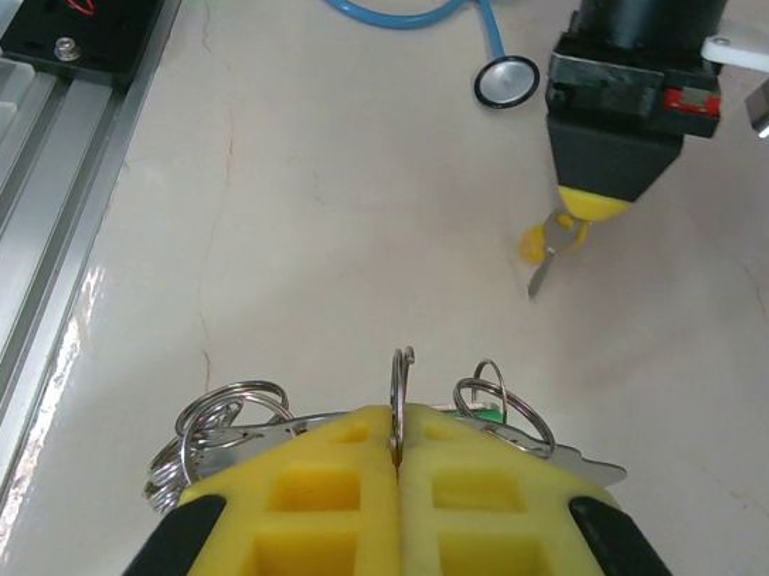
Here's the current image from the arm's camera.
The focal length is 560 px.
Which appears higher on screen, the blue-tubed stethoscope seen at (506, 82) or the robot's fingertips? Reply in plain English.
In the picture, the blue-tubed stethoscope seen at (506, 82) appears higher than the robot's fingertips.
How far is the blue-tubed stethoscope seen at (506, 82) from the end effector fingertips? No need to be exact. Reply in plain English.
The blue-tubed stethoscope seen at (506, 82) is 34 centimetres away.
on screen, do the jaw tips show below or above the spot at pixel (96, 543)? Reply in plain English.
The jaw tips appear above the spot at pixel (96, 543) in the picture.
